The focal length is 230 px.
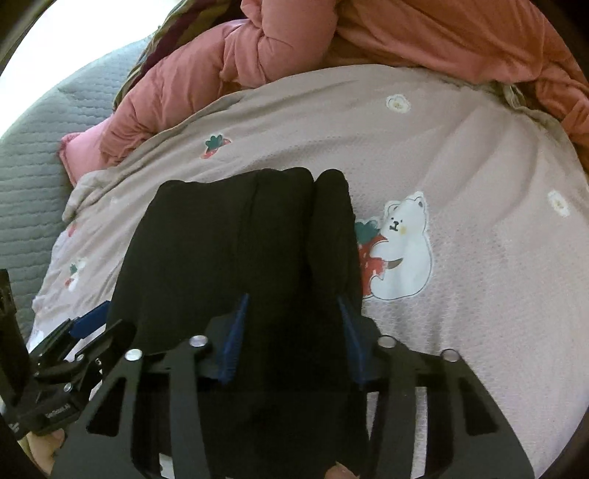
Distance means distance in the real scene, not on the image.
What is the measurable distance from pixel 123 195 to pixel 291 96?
0.409m

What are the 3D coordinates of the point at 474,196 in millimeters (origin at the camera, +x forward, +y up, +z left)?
(145, 39, -156)

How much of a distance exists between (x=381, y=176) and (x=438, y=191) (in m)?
0.055

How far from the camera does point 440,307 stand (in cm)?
12.0

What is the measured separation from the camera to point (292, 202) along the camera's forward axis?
0.143 metres

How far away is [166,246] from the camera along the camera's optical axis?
15.2cm

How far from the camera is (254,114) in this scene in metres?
0.337

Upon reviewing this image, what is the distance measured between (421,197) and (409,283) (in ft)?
0.251

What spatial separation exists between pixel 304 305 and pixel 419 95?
0.317 meters

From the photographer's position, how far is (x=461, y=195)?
151mm

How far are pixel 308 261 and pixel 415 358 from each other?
0.080m

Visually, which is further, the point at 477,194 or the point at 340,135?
the point at 340,135

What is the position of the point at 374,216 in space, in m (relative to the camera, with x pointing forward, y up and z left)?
(0.175, 0.020, -0.067)

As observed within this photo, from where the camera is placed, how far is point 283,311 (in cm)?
11.6

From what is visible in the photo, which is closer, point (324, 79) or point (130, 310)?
point (130, 310)

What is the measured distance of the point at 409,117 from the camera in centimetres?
22.2

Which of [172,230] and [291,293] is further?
[172,230]

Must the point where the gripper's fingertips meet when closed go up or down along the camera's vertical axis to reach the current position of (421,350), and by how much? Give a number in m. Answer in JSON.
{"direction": "down", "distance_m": 0.030}

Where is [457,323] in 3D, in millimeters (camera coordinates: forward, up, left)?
(109, -52, -105)

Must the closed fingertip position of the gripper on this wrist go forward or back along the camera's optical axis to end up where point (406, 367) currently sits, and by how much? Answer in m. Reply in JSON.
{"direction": "back", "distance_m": 0.068}

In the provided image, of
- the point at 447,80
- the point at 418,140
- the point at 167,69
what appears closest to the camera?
the point at 418,140

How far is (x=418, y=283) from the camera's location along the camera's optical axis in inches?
5.32

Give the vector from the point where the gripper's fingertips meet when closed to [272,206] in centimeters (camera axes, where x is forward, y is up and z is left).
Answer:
(1.6, 6.0, 1.4)

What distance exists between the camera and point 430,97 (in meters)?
0.225

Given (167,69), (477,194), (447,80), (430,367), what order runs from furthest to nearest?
1. (167,69)
2. (447,80)
3. (477,194)
4. (430,367)

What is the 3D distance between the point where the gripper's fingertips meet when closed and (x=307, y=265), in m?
0.024

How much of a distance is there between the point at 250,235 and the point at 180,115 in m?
0.418
